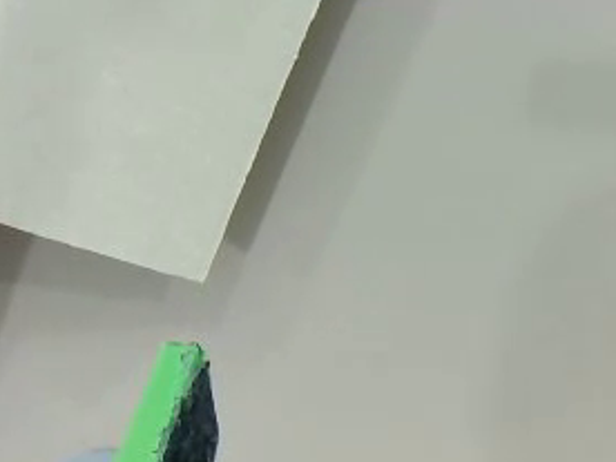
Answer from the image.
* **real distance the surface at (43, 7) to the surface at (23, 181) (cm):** 7
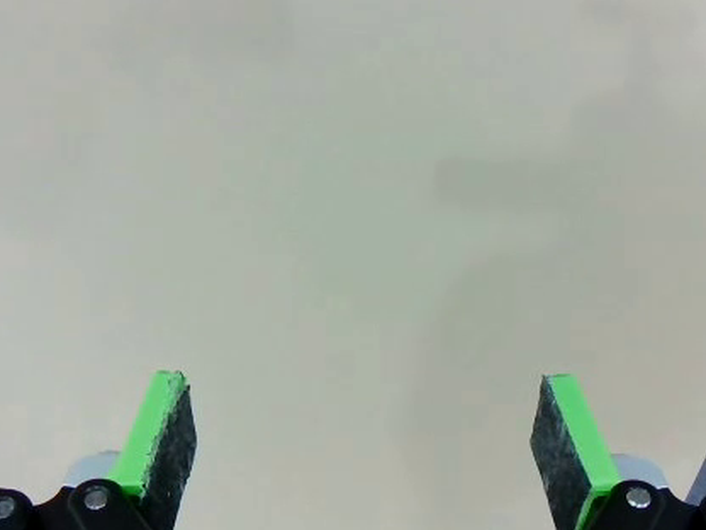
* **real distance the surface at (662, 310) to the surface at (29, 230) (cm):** 42
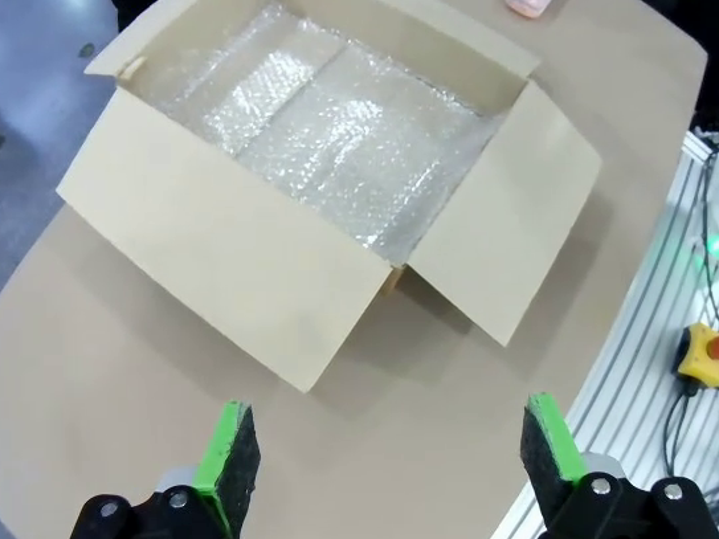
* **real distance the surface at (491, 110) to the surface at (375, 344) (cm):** 30
